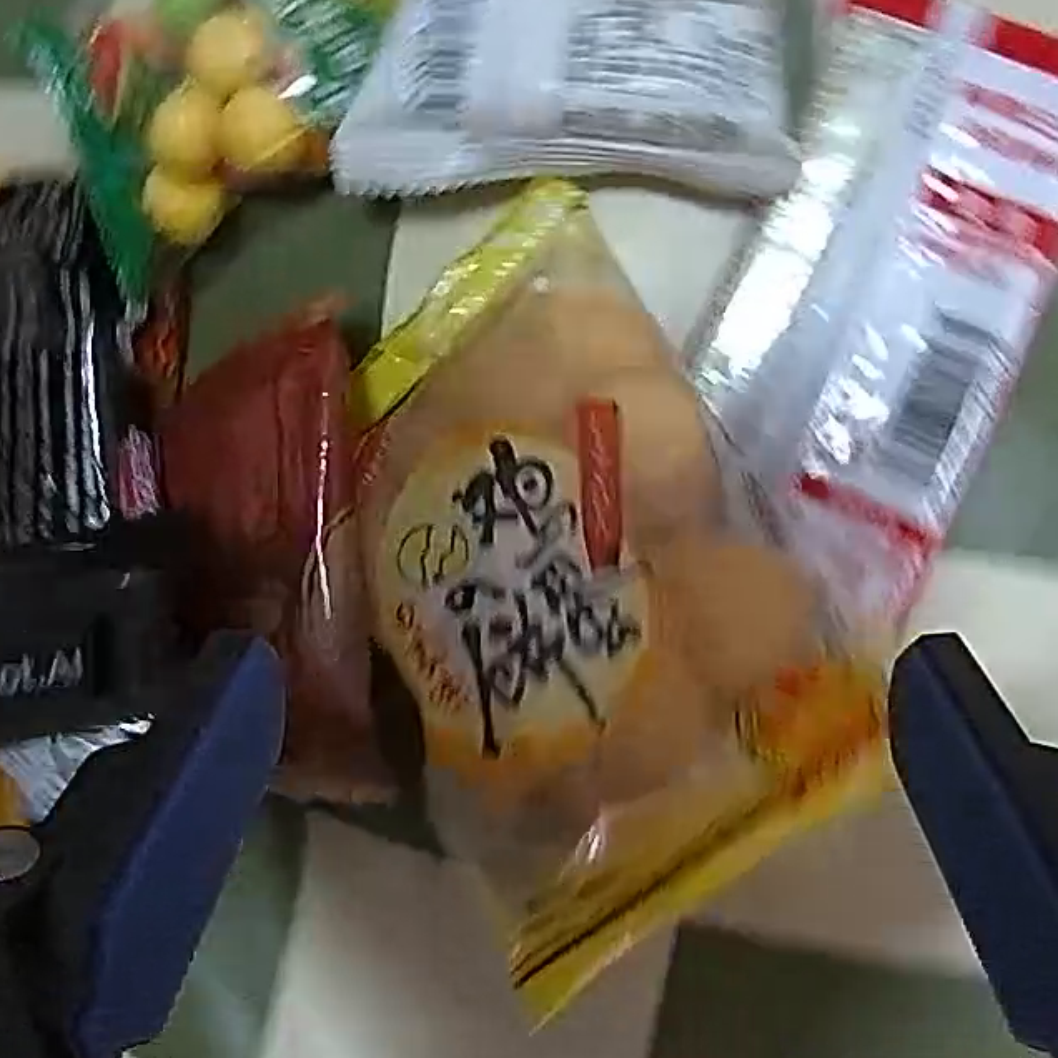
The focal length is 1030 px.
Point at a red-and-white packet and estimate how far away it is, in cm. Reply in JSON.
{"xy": [922, 281], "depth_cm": 17.9}
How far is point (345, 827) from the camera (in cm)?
18.9
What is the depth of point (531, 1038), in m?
0.178
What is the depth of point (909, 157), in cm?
17.9
